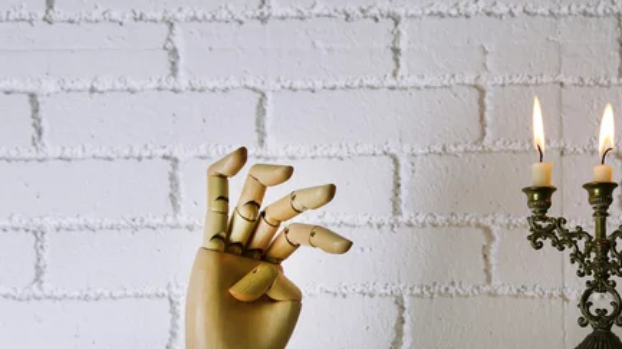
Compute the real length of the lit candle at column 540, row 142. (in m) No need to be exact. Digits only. 0.07
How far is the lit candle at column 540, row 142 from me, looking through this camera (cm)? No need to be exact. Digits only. 97
